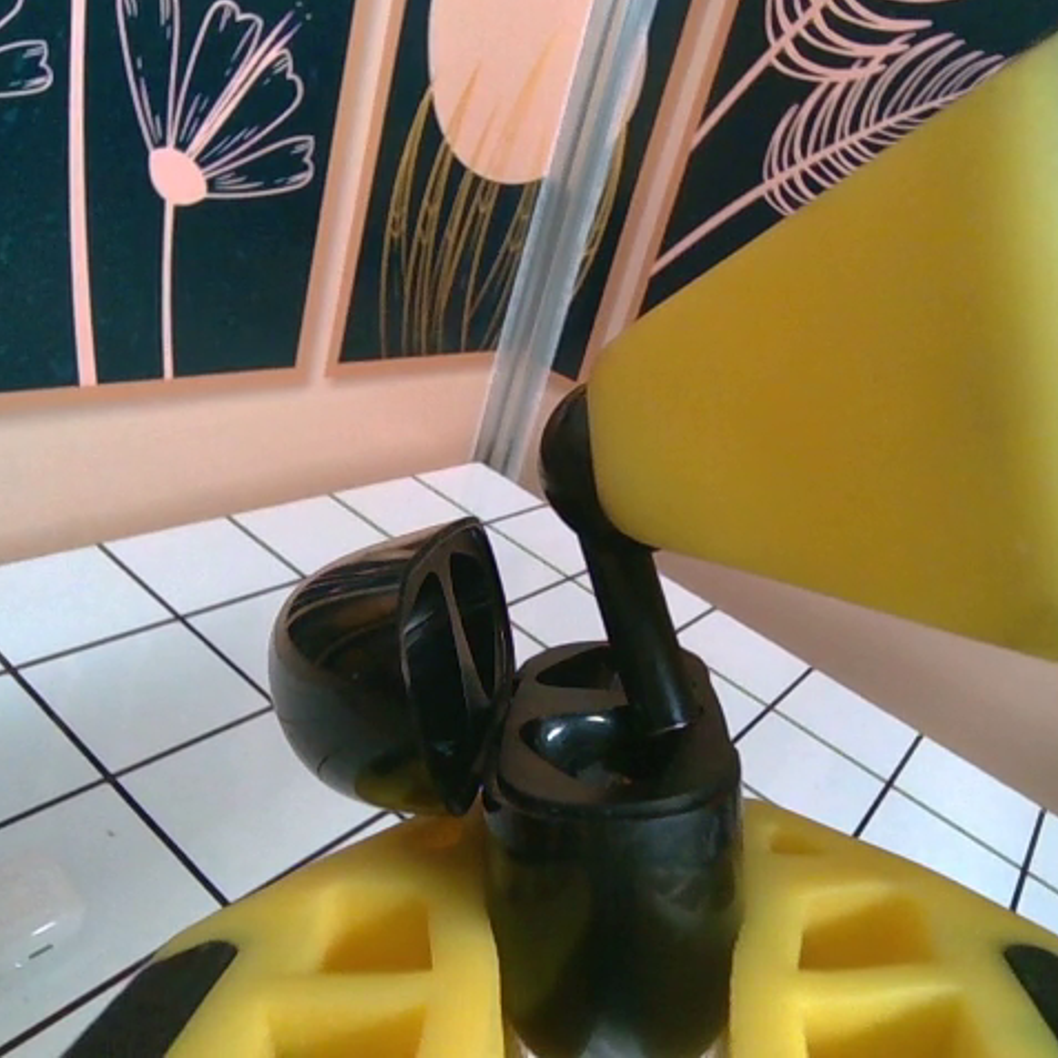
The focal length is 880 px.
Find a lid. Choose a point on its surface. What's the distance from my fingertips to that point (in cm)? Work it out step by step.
Where the fingertips would meet: at (603, 850), depth ≈ 9.4 cm
Lid: at (389, 659), depth ≈ 7.5 cm
Forward = object depth - fingertip depth = 7.5 - 9.4 = -1.9 cm
Right of the fingertips ≈ -1.9 cm
Down from the fingertips ≈ -2.3 cm
Straight-line distance = sqrt(forward^2 + right^2 + down^2) = sqrt((-1.9)^2 + (-1.9)^2 + (-2.3)^2) = 3.5 cm
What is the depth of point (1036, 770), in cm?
72.5
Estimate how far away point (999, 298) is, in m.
0.05
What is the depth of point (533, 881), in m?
0.07
